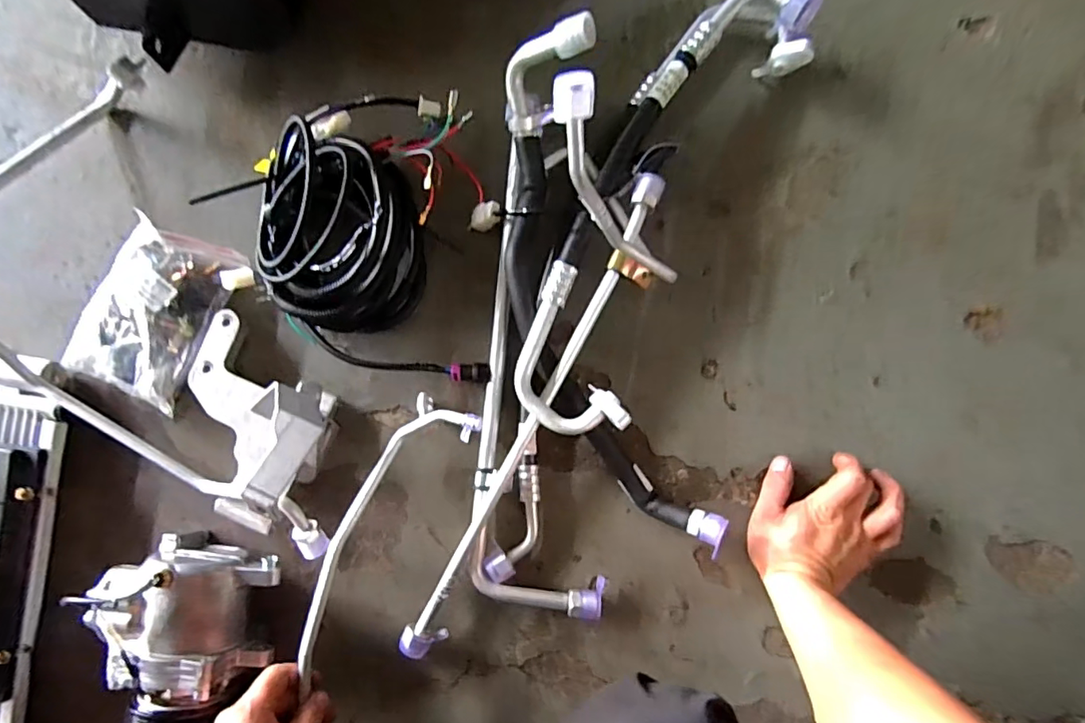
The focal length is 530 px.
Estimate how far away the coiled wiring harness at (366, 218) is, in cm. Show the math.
Edges: (191, 205), (502, 205)
True size ≈ 29.2 cm
Size in pixels = 502 − 191 = 311 px
Distance from the camera = focal length × true size ÷ size in pixels = 530 × 29.2 ÷ 311 = 49.8 cm
